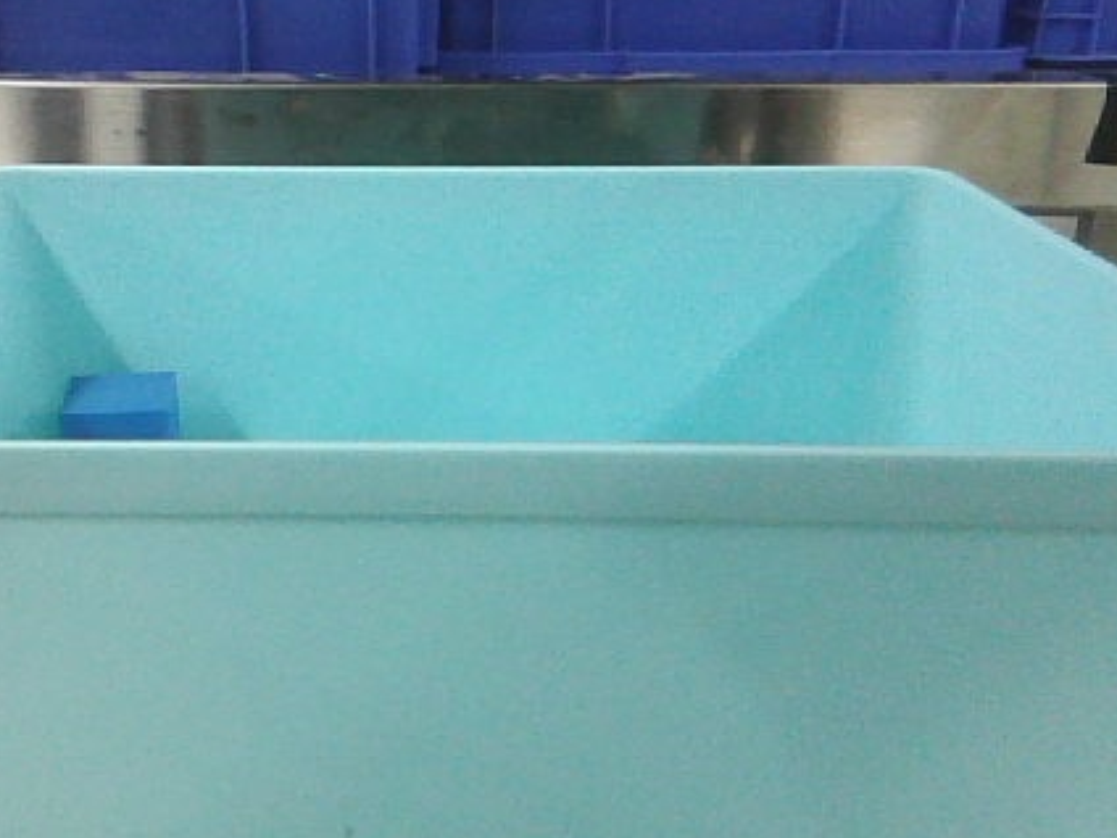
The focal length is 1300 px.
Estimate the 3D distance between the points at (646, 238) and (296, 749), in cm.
25.2
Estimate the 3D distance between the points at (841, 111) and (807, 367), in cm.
21.6
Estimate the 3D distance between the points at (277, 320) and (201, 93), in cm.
21.5
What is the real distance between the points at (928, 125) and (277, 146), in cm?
30.7
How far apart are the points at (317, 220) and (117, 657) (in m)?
0.23
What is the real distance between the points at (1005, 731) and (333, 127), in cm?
45.7
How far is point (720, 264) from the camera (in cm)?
43.9
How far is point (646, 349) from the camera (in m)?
0.45
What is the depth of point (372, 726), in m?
0.25
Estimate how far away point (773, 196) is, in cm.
43.4
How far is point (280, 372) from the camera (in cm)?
46.1
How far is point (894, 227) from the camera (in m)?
0.44
